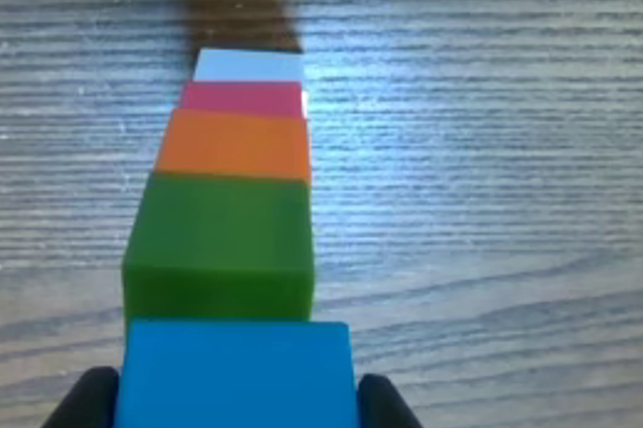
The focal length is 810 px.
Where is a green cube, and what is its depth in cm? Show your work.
Pixel: (218, 261)
Edges: (127, 247), (312, 247)
Apparent size = 312 - 127 = 185 px
Physical size ~ 2.5 cm
Depth = focal length * physical size / apparent size = 810 * 2.5 / 185 = 10.9 cm
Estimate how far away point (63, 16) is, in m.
0.198
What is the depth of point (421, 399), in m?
0.245
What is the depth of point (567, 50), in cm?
19.7
